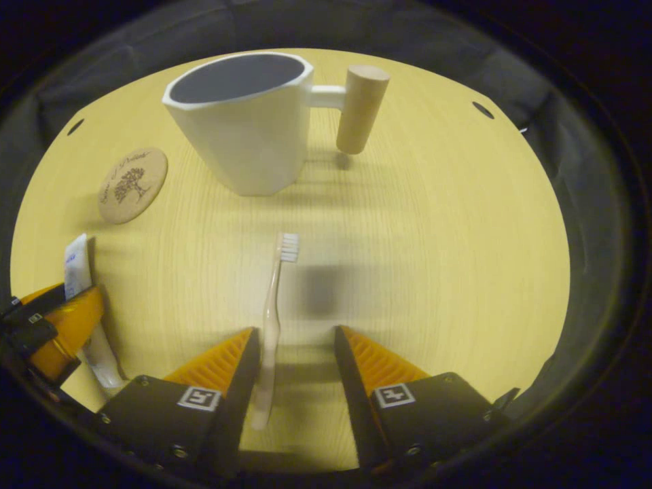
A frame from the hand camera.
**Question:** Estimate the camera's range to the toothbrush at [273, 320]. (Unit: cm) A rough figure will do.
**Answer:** about 13 cm

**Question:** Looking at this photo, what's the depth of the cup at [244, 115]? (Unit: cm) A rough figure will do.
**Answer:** about 7 cm

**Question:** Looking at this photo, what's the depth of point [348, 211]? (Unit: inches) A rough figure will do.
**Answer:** about 6 in

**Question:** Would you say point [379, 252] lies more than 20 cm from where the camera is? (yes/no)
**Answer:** no

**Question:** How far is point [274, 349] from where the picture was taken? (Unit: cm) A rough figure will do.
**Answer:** about 13 cm

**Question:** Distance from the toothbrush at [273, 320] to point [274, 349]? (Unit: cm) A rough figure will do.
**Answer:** about 2 cm

